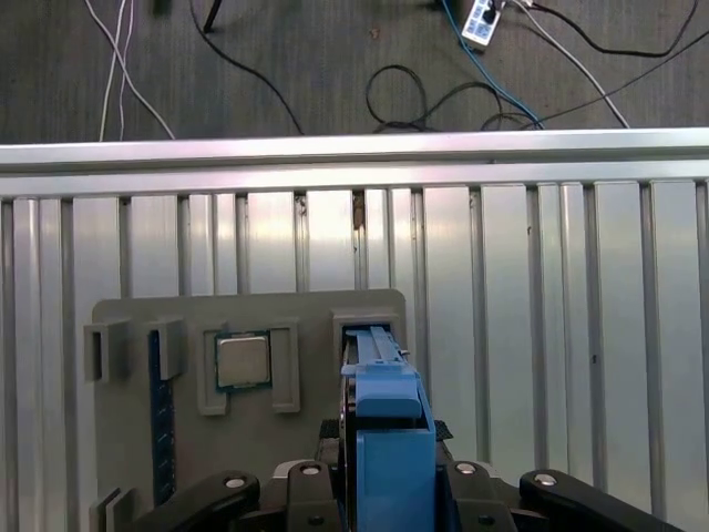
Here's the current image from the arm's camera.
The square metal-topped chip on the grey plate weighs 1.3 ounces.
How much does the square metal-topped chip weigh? The chip weighs 1.3 ounces.
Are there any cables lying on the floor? Yes, several cables are lying on the floor beyond the metal surface.
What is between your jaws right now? A blue, plastic-looking part is between my black jaws.
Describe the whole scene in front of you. I see a ridged silver metal surface with a flat grey plate on it, which carries a square metal-topped chip and a narrow dark blue strip. A blue part and black gripper pieces are at the bottom of my view. Beyond the metal surface is a dark floor with cables and part of a white power strip.
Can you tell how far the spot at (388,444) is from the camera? About 11.8 centimetres.
